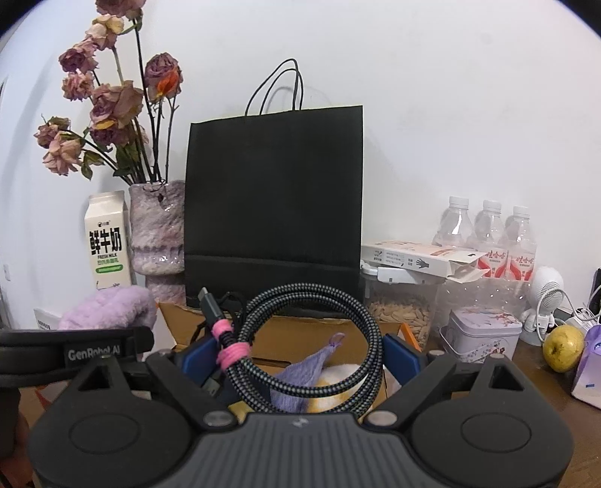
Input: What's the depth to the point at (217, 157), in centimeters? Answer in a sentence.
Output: The point at (217, 157) sits 35.5 centimeters from the camera.
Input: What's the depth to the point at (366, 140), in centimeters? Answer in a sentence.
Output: The point at (366, 140) sits 41.1 centimeters from the camera.
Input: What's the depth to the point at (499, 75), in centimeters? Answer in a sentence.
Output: The point at (499, 75) sits 31.4 centimeters from the camera.
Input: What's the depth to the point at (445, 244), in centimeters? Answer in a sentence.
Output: The point at (445, 244) sits 39.0 centimeters from the camera.
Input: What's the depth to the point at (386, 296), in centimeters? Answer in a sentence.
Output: The point at (386, 296) sits 36.7 centimeters from the camera.
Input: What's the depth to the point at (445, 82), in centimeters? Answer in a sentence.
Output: The point at (445, 82) sits 34.9 centimeters from the camera.
